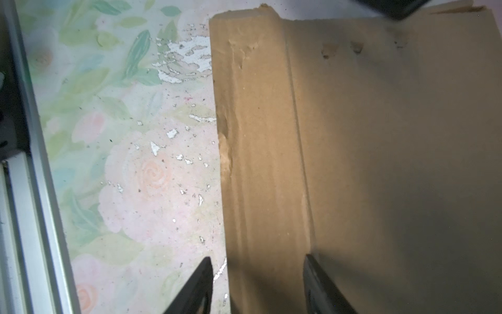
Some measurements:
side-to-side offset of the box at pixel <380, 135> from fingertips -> To line the gripper up with the box at pixel <380, 135>, it needs to move 8.2 cm to the right.
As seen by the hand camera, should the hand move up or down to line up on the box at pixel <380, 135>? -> Pointing the TCP at the box at pixel <380, 135> means moving it in the image up.
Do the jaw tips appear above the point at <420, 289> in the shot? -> Yes.
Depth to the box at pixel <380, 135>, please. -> The distance between the lens and the box at pixel <380, 135> is 11.3 cm.
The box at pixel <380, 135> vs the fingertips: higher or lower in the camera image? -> The box at pixel <380, 135> is higher in the camera image.
